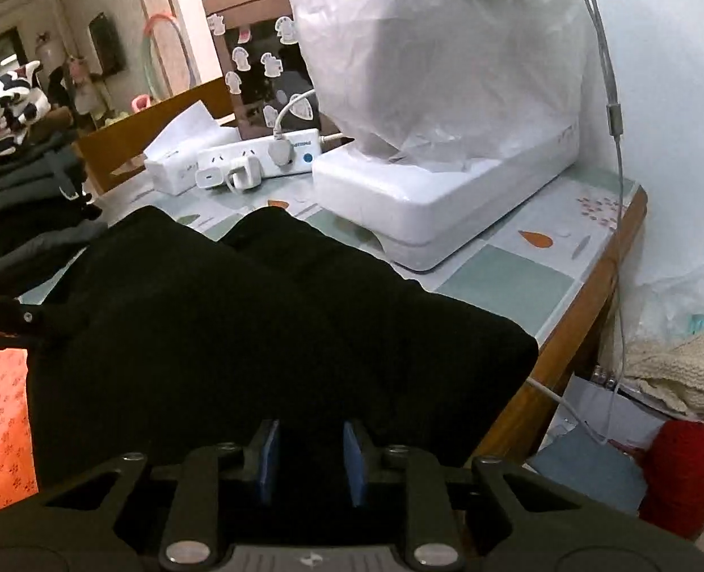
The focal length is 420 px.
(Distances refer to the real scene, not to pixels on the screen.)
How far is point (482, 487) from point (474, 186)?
0.333 m

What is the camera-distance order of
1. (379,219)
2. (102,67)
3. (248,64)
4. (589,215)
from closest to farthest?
(379,219)
(589,215)
(248,64)
(102,67)

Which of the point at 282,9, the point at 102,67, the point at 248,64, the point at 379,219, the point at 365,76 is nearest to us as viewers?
the point at 365,76

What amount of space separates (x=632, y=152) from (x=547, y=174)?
0.536 feet

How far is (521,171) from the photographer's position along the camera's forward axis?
0.414 meters

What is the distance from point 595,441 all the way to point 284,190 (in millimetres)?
506

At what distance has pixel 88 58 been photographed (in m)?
3.397

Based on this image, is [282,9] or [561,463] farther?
[282,9]

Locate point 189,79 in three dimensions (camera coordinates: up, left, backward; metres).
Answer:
(1.488, 1.101, -2.576)

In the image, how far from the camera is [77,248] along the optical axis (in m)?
0.532

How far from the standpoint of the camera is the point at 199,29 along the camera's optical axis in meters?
2.214

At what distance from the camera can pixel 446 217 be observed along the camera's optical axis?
1.175ft

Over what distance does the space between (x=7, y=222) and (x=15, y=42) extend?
18.472ft

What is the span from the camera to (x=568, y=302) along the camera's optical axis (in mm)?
319

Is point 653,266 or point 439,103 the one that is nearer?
point 439,103

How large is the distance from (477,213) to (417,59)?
156 mm

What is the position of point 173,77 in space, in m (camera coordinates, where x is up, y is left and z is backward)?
(1.613, 1.292, -2.721)

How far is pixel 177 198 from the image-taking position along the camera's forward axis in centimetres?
58.9

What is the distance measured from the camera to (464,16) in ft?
0.921

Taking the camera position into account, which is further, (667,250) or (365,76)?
(667,250)

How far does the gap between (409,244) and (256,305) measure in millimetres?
183

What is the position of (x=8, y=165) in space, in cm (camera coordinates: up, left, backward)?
(18.4, 46.4, -42.4)

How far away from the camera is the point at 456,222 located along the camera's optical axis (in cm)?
37.0
